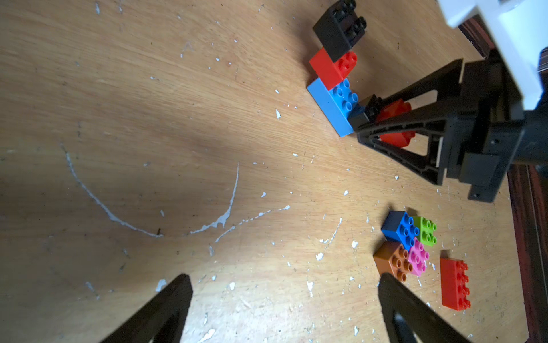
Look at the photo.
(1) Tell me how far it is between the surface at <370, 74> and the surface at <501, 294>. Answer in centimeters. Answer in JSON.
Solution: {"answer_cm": 54.7}
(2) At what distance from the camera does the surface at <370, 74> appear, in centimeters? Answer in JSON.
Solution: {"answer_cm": 26.7}
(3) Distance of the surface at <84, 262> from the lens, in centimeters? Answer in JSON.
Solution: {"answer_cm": 10.5}
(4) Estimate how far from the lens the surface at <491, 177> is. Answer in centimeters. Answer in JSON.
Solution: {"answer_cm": 12.5}
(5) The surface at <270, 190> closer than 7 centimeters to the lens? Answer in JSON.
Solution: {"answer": false}
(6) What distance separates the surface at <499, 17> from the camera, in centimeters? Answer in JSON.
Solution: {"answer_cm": 8.7}
